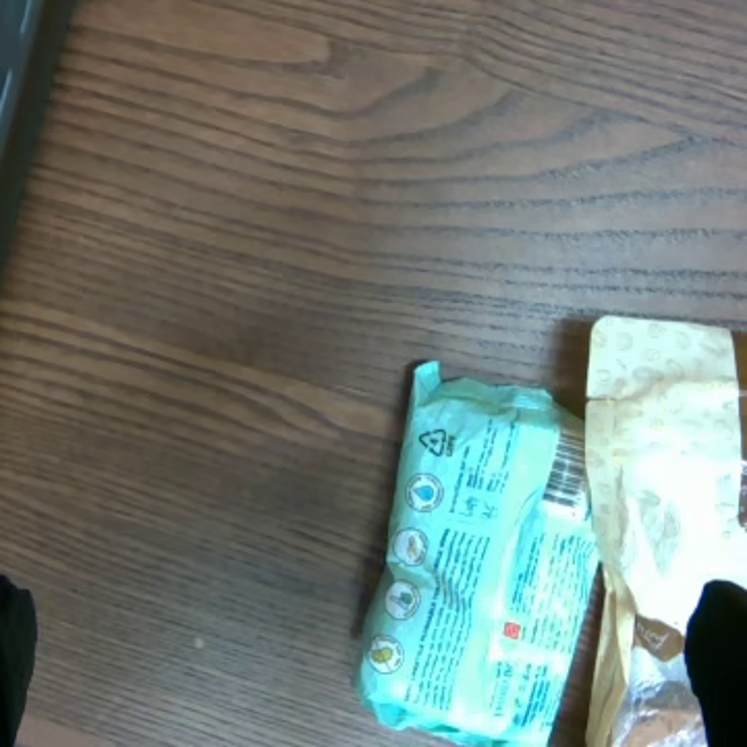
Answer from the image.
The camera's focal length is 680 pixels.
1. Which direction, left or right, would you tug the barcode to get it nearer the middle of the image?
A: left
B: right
A
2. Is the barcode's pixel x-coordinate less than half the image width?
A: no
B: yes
A
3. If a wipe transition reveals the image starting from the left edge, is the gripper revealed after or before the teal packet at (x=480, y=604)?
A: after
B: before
B
